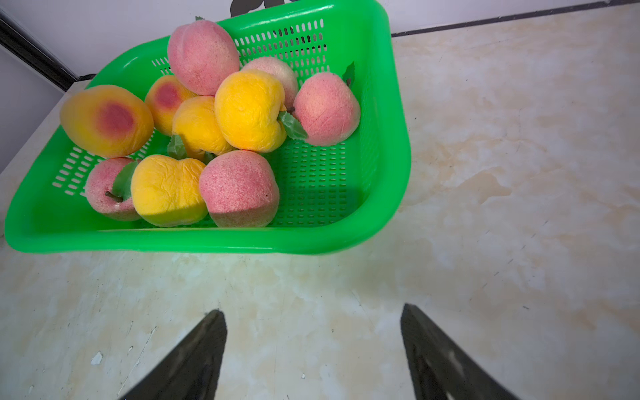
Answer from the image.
Check the distance from my fingertips to the yellow-orange peach at 108,119. Use cm. Number only.
28.1
